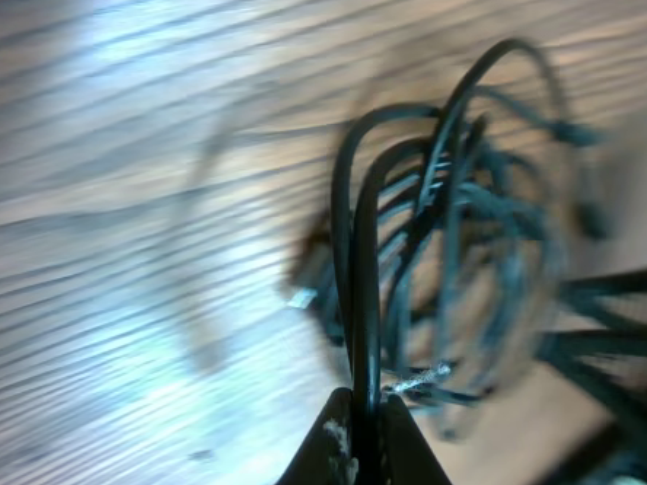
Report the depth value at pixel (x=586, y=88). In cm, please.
Approx. 22.7 centimetres

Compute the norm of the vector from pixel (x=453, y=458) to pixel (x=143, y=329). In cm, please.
Approx. 23.3 centimetres

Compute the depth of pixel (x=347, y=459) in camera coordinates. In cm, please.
Approx. 6.7 centimetres

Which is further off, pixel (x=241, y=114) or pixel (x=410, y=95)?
Pixel (x=410, y=95)

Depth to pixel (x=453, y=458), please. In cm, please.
Approx. 30.7 centimetres

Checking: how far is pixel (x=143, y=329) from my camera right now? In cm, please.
Approx. 17.0 centimetres

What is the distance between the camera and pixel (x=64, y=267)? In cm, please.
Approx. 15.0 centimetres

